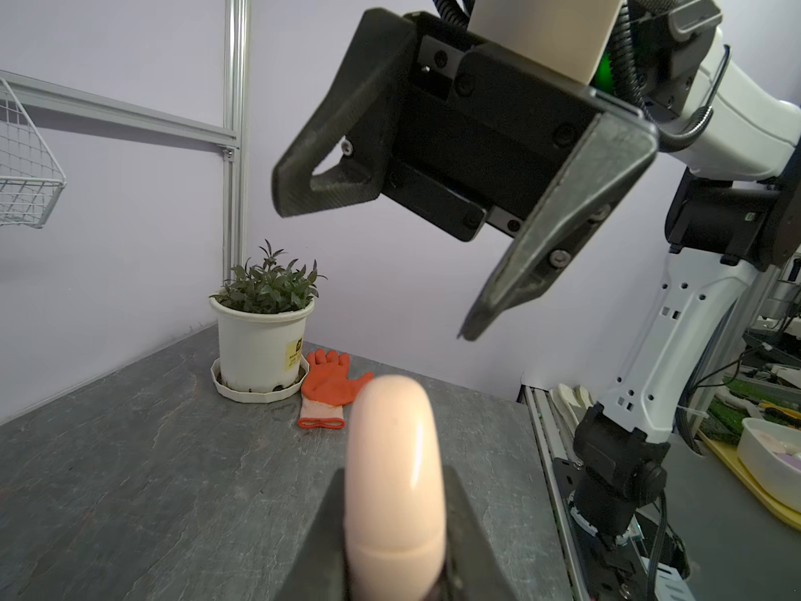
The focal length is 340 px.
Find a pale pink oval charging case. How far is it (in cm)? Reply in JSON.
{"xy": [396, 522], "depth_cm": 6.1}
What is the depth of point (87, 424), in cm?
45.3
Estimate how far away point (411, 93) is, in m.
0.144
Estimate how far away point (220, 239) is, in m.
0.796
